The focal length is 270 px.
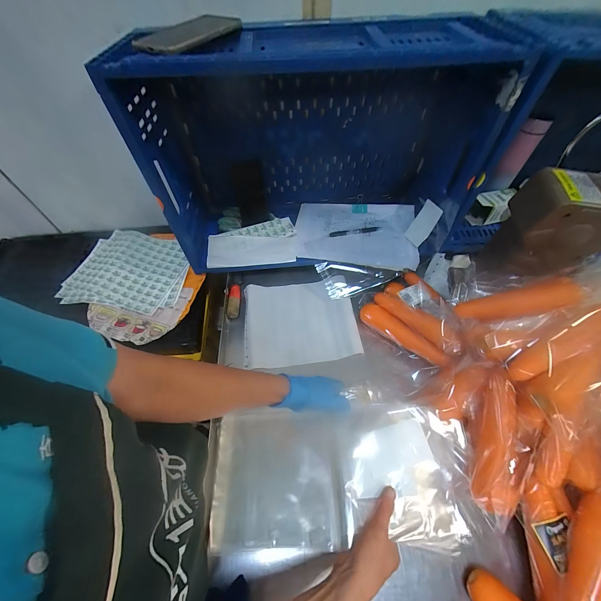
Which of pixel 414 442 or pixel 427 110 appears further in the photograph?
pixel 427 110

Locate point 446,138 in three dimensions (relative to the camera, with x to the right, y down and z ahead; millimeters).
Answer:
(339, -374, 615)

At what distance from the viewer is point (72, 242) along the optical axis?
0.804 meters

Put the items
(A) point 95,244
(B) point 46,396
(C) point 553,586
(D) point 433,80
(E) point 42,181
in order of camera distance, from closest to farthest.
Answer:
(B) point 46,396
(C) point 553,586
(D) point 433,80
(E) point 42,181
(A) point 95,244

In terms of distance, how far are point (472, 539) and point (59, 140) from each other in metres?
1.096

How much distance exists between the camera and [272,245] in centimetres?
65.8

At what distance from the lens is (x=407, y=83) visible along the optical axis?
1.863ft

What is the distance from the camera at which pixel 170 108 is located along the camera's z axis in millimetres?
531

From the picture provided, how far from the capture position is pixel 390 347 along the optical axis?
1.913 ft

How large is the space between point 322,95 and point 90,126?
1.641 feet

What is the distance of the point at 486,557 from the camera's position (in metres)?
0.402

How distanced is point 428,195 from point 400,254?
0.534 feet

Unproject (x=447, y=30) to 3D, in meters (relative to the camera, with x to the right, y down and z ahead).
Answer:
(0.250, -0.459, 0.450)

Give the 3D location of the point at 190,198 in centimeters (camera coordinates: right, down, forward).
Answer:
(-25.5, -23.8, 62.7)

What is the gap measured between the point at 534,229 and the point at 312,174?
19.49 inches

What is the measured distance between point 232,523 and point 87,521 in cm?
30.6

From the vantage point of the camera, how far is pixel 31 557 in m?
0.162

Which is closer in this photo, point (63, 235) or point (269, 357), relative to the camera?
point (269, 357)

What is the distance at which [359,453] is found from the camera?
1.389ft

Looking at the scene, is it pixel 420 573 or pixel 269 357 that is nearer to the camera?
pixel 420 573

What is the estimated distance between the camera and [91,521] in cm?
18.8

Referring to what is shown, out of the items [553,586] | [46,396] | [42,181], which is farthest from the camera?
[42,181]

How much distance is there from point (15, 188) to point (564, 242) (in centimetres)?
120.3
